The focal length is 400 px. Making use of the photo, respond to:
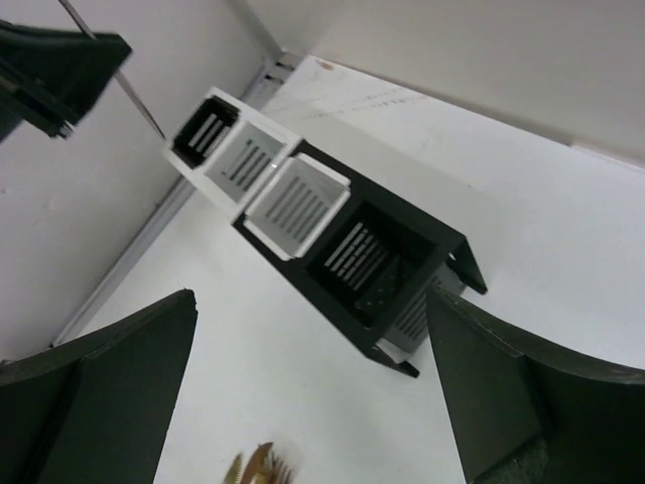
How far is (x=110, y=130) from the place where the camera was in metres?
0.66

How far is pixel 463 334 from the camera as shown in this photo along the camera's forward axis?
10.9 cm

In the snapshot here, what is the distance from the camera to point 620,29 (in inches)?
10.42

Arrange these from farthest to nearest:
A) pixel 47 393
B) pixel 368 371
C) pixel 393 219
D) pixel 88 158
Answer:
pixel 88 158 → pixel 368 371 → pixel 393 219 → pixel 47 393

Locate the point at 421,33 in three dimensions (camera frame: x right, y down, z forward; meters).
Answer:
(0.101, -0.219, 0.410)

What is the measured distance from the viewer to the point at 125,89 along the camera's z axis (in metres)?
0.64

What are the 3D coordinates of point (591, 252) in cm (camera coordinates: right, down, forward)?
(23.4, 0.7, 34.5)

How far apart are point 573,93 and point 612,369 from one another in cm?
35.2

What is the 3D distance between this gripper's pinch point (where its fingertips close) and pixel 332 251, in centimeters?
18.1

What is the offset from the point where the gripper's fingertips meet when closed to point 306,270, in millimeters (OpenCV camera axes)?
(-9, 1, 170)

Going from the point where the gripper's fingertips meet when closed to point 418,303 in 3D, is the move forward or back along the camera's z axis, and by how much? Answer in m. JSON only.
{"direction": "forward", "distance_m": 0.146}

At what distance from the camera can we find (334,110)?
0.57 meters

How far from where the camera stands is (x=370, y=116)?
529mm

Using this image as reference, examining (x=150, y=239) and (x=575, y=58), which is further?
(x=150, y=239)

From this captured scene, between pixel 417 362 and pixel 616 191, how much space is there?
23.8 centimetres

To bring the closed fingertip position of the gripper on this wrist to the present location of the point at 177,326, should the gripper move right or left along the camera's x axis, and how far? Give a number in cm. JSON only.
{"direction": "left", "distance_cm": 4.3}

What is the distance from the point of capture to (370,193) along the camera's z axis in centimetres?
31.9

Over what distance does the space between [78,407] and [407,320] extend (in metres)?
0.25

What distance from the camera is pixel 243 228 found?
37.0 cm

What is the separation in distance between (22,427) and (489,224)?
0.40 meters

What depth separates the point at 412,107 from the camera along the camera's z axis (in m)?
0.50

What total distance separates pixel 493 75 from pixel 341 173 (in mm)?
193

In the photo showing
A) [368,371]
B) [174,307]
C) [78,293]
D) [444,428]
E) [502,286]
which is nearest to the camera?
[174,307]

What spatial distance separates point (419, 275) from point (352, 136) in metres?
0.31

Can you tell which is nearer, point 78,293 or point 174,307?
point 174,307

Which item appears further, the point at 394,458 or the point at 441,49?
the point at 441,49

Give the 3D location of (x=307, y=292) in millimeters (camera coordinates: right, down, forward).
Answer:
(-13, 37, 311)
